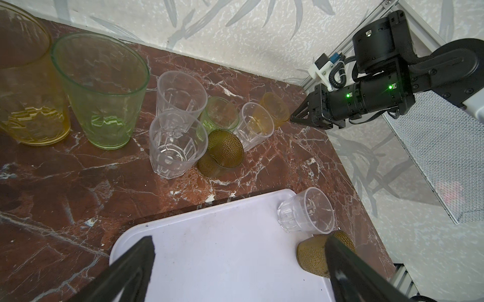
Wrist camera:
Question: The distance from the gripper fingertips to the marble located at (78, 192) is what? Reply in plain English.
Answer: Straight-line range from the fingertips to the marble located at (78, 192): 0.265 m.

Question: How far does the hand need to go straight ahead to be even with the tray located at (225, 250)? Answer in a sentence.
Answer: The forward distance from the fingertips along the tool axis to the tray is 0.132 m.

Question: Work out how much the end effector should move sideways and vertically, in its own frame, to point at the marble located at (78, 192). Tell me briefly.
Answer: The gripper should go 0.224 m left and 0.066 m down.

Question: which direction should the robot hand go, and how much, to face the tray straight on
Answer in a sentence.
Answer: Aligning the claw with the tray in the gripper frame takes 0.024 m left and 0.192 m down.

